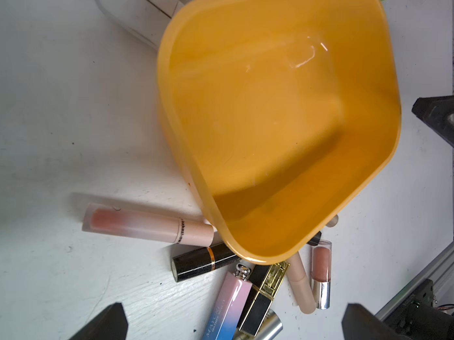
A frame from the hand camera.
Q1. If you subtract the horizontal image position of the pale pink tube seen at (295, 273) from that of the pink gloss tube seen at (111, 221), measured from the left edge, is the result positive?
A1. no

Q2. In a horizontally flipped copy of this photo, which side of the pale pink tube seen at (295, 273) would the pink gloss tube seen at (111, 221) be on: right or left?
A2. right

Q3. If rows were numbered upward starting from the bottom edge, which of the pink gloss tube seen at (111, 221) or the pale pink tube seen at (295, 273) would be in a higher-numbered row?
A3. the pink gloss tube

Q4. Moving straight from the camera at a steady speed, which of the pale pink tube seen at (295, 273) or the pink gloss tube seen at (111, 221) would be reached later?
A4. the pale pink tube

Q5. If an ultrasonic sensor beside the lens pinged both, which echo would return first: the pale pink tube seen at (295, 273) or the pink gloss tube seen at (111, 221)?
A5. the pink gloss tube

